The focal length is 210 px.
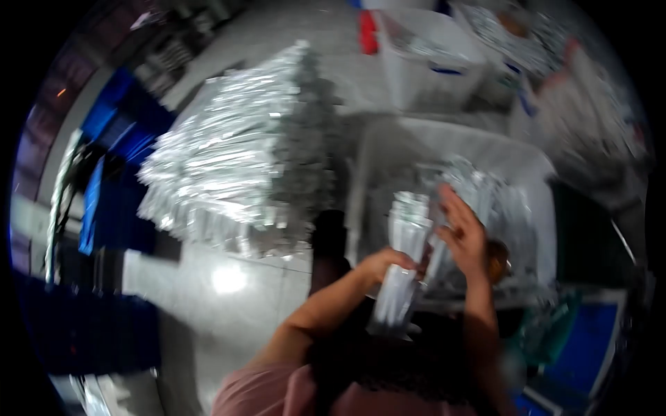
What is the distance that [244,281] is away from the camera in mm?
937

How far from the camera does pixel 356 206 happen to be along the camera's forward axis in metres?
0.523

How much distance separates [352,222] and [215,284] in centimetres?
87.8

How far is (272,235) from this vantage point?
40.9 centimetres

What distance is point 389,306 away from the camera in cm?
33.8

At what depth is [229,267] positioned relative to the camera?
3.201 feet

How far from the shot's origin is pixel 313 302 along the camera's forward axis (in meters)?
0.332

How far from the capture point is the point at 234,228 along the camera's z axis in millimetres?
379

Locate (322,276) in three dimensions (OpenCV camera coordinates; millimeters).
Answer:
(-34, 122, 466)

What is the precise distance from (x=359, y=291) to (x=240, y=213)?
244 millimetres

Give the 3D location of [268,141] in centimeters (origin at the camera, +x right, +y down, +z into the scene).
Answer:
(-12.1, -14.0, 34.0)

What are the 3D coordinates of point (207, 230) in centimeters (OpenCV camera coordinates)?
(-28.2, 1.9, 39.9)

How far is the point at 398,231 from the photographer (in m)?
0.309

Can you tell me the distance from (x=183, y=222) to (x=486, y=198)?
2.902 ft

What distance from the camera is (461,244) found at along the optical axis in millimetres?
263
